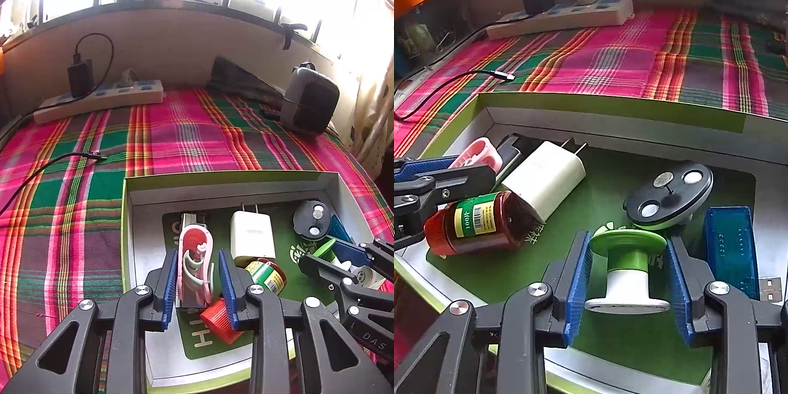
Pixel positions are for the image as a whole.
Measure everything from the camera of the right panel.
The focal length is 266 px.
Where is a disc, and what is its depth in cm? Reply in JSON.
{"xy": [670, 194], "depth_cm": 12.4}
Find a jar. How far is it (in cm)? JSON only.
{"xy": [475, 222], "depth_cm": 11.4}
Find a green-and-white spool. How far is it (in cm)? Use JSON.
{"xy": [626, 270], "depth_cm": 9.9}
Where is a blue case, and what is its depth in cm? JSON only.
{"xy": [730, 244], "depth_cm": 10.9}
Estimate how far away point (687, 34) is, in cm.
29.3
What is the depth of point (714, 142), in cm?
14.9
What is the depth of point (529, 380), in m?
0.042
